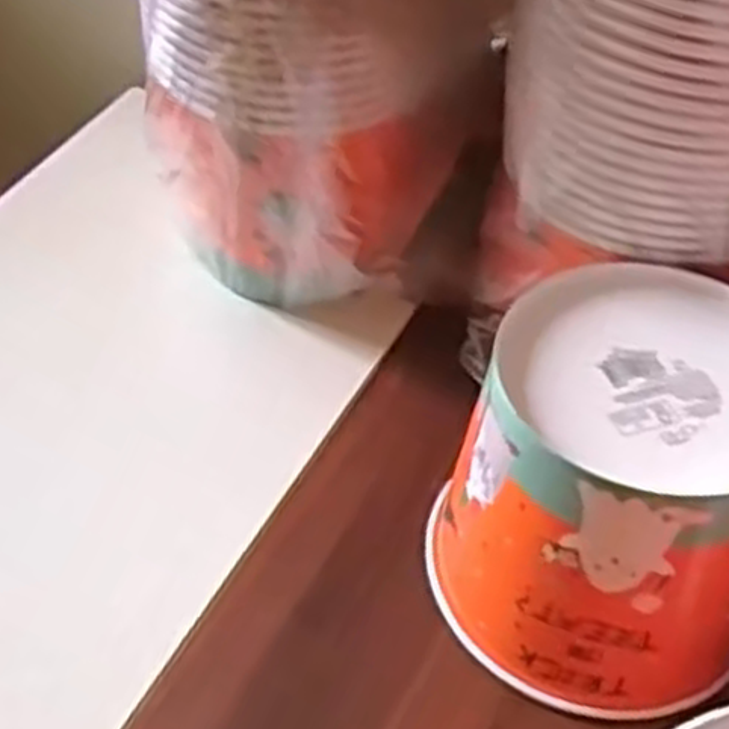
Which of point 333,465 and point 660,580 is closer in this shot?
point 660,580

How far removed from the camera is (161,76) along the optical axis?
1.897ft

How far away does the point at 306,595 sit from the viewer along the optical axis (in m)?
0.52

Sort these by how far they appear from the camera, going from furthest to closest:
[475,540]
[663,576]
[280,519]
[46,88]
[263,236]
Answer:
[46,88] → [263,236] → [280,519] → [475,540] → [663,576]

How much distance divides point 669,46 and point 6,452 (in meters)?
0.39

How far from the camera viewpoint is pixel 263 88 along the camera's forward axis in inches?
20.94

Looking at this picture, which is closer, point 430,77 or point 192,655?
point 192,655

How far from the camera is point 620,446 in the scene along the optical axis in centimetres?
42.0

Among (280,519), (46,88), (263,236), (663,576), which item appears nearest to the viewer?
(663,576)

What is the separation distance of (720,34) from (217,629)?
32.7 cm

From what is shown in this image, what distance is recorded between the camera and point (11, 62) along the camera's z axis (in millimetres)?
1309

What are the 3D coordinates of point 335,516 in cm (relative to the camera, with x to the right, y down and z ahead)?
(-1.5, 7.8, 55.2)

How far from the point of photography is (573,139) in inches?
18.45

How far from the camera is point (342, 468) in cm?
57.5

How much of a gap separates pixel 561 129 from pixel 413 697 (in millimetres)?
257

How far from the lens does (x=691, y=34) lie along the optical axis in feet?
1.33

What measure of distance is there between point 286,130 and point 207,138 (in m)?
0.06

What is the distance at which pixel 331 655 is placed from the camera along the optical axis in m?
0.49

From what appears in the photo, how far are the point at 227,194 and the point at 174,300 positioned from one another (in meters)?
0.12

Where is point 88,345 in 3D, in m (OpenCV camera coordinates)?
(-0.172, -0.011, 0.679)

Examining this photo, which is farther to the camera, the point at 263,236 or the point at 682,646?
the point at 263,236

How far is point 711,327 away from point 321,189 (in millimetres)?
207

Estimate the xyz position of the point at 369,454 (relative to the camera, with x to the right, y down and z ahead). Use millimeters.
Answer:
(3, 48, 581)
